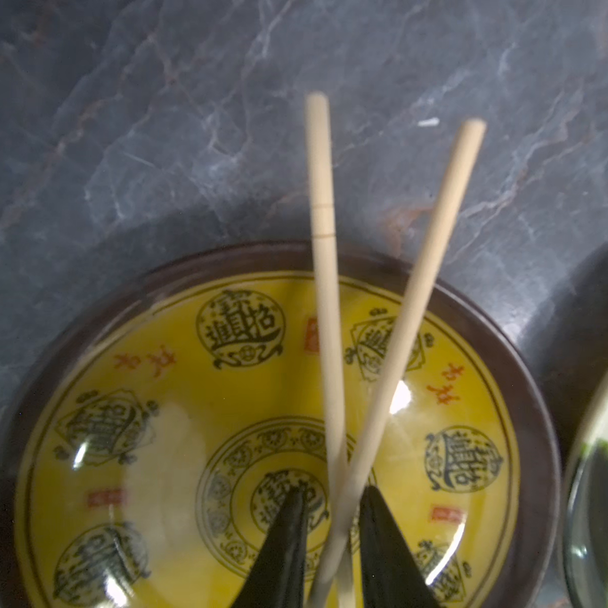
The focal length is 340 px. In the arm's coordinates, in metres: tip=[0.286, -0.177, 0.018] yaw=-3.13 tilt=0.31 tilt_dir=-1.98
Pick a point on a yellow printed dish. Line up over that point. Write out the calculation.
Yellow printed dish: at (165, 401)
Where the gripper would land: (332, 500)
Error right in the image ≈ -0.044 m
Error up in the image ≈ 0.028 m
Image right, in the arm's axes = (cos(yaw), sin(yaw)) = (cos(-3.13), sin(-3.13)) = (-1.000, -0.012)
Image up, in the arm's axes = (-sin(yaw), cos(yaw)) = (0.012, -1.000)
Move = error right × image right + error up × image up = -0.044 × (-1.000, -0.012) + 0.028 × (0.012, -1.000) = (0.044, -0.027) m
Goal = tip + move = (0.286, -0.177) + (0.044, -0.027) = (0.330, -0.204) m
Length of the move = √(0.044² + (-0.027)²) = 0.052 m
Already lined up (within 0.02 m)? 0.052 ≥ 0.02, so no
